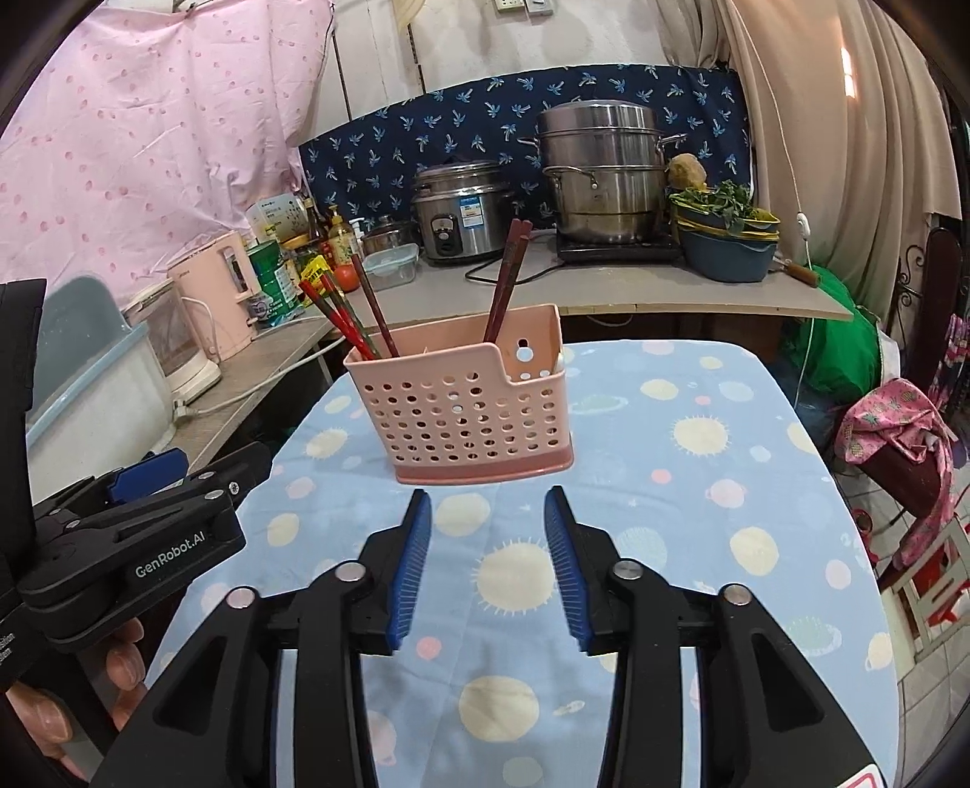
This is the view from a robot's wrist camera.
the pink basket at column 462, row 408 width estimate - 17.8 centimeters
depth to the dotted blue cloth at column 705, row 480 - 30.2 centimeters
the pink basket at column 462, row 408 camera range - 31.6 centimeters
